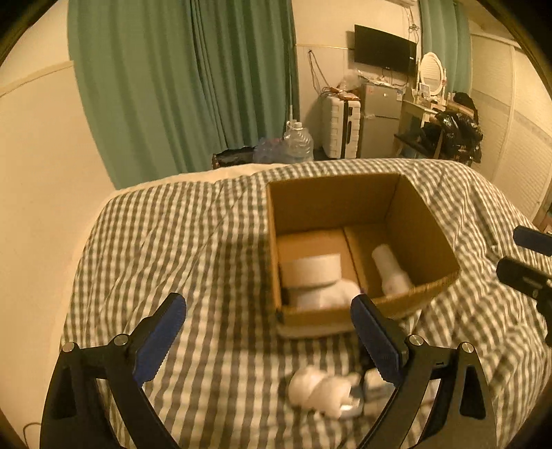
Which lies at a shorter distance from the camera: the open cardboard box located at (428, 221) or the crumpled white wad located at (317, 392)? the crumpled white wad
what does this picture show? a gripper is reaching over a bed where an open box holds some white items, with a few more lying on the sheet nearby.
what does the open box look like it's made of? it looks like brown cardboard.
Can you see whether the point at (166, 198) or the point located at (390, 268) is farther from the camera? the point at (166, 198)
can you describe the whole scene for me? it's a bedroom with a checkered sheet spread over the bed and a box of white things sitting on it. black gripper fingers with grey-blue pads come in from the bottom edge. behind the bed there are green curtains, a white suitcase, a dark screen on the wall and an oval mirror.
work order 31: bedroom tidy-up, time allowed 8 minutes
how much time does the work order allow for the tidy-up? it allows 8 minutes.
